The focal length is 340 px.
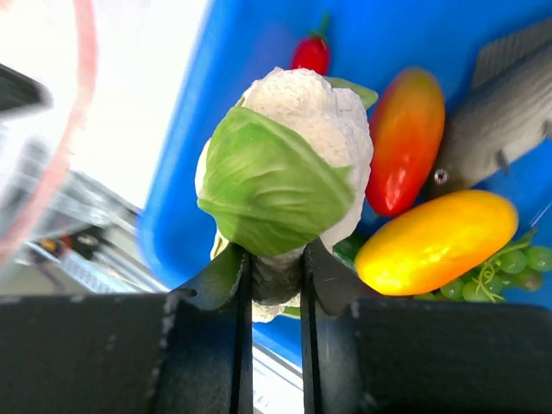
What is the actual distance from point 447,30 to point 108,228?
1.408 ft

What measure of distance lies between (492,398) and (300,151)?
3.49 inches

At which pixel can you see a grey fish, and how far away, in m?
(510, 116), 0.233 m

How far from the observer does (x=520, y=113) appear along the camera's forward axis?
230mm

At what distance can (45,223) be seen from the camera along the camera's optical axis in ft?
1.430

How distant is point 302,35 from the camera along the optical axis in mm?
271

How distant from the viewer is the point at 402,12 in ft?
0.879

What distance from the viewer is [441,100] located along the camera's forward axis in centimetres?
24.2

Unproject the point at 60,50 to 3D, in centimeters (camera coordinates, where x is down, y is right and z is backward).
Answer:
(-18.2, -25.1, -39.2)

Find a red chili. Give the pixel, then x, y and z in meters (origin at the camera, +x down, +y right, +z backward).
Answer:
(310, 54), at (-0.121, 0.031, -0.266)

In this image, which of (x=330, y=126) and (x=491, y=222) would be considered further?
(x=491, y=222)

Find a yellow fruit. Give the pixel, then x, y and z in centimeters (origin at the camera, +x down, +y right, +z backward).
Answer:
[435, 241], at (2.6, 11.5, -22.9)

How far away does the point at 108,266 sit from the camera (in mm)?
444

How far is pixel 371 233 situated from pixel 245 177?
22.4cm

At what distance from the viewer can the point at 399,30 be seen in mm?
272

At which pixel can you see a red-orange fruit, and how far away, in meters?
(406, 137), 0.240 meters

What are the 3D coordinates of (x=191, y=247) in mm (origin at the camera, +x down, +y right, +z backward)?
(35, -67, -271)

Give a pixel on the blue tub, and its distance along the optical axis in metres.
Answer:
[258, 52], 0.232 metres

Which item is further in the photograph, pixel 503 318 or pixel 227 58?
pixel 227 58

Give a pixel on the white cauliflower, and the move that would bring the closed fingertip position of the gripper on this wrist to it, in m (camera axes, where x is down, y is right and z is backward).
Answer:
[293,164], offset (-0.030, 0.008, 0.043)

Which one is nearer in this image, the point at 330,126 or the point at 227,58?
the point at 330,126

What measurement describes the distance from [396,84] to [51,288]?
1.703 ft

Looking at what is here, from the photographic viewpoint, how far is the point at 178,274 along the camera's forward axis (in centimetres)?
25.4
